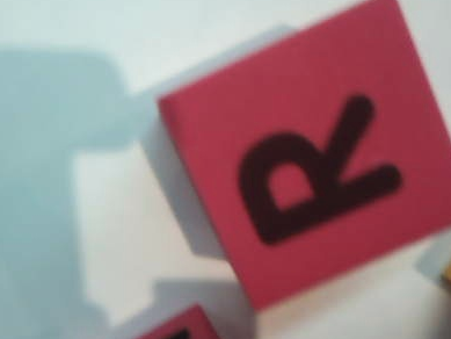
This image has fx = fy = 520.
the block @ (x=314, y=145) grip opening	5.0cm
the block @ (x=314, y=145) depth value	10.6cm
